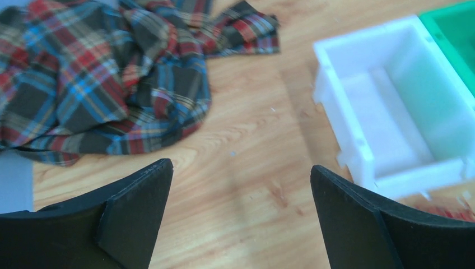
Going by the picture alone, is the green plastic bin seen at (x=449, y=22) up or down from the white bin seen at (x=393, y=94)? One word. up
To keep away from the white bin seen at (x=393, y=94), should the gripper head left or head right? left
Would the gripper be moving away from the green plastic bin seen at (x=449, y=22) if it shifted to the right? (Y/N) N
